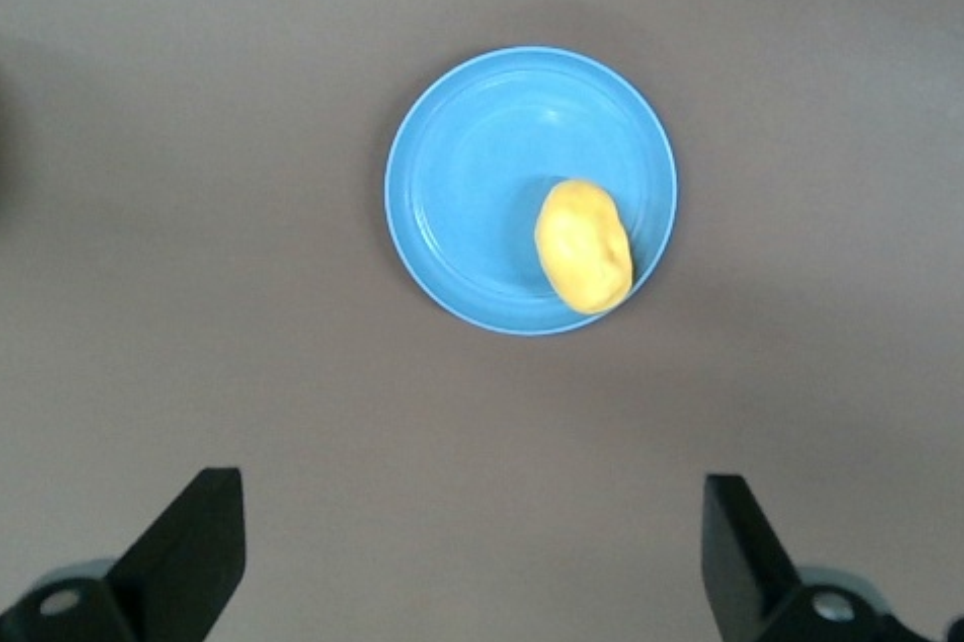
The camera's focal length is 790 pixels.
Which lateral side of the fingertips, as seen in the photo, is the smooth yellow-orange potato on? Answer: Right.
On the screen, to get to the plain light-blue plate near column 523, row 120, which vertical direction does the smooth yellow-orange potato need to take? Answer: Up.
